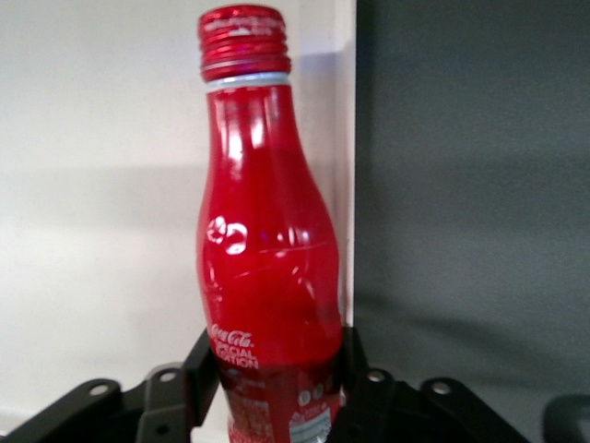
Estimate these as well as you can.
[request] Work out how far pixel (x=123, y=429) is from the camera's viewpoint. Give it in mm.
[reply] 96 millimeters.
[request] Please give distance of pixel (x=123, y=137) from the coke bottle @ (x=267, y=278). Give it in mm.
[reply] 126 millimeters.
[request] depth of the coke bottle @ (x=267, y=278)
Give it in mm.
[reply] 114 millimeters.
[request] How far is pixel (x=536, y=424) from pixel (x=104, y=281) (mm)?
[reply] 240 millimeters.
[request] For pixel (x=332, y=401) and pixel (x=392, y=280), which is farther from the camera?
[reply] Pixel (x=392, y=280).
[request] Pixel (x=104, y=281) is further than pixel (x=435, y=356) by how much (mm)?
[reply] 29 millimeters.
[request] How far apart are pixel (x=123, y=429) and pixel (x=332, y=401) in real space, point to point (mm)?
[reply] 74 millimeters.
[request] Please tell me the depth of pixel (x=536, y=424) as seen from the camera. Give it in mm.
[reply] 172 millimeters.
